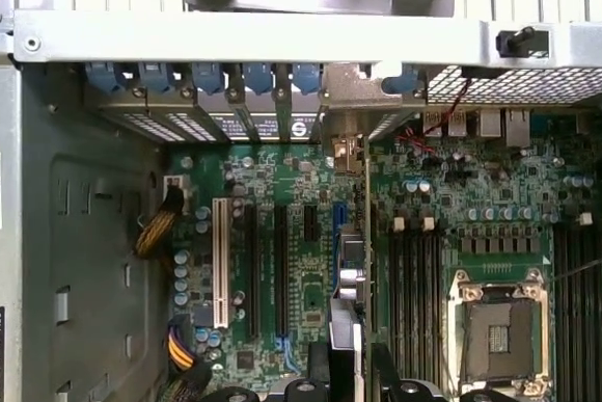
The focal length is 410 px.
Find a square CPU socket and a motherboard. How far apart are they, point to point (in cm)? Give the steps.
Square CPU socket: at (497, 348), depth ~ 29.5 cm
Motherboard: at (486, 226), depth ~ 29.7 cm
Offset in the image plane ~ 8.9 cm
Depth offset = 29.7 - 29.5 = 0.2 cm
Distance = sqrt(offset in the image plane**2 + depth offset**2) = sqrt(8.9**2 + 0.2**2) = 8.9 cm
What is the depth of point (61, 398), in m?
0.156
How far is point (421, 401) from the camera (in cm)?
9.9
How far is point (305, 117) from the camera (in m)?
0.214
